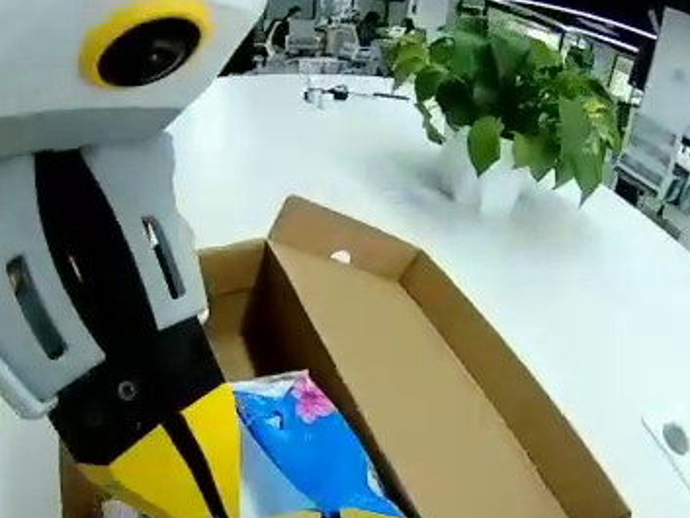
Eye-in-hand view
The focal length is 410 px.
**If you stretched a string from point column 131, row 489 straight to point column 335, row 28, how long would it be?**
It's about 6534 millimeters.

**Can you measure point column 219, row 202 to point column 151, row 108?**
My estimate is 479 millimeters.

**Quick one: point column 214, row 376 or point column 219, row 202, which is farther out from the camera?**
My answer is point column 219, row 202.

**Which one is closer to the lens, point column 511, row 212 or point column 131, row 489, in this image?**
Pretty sure it's point column 131, row 489.

**Taking point column 151, row 108 as the closer one, how much farther is point column 335, row 28?**
by 5456 millimeters

**What distance separates point column 339, row 319 from the camera?**
The depth is 265 millimeters.

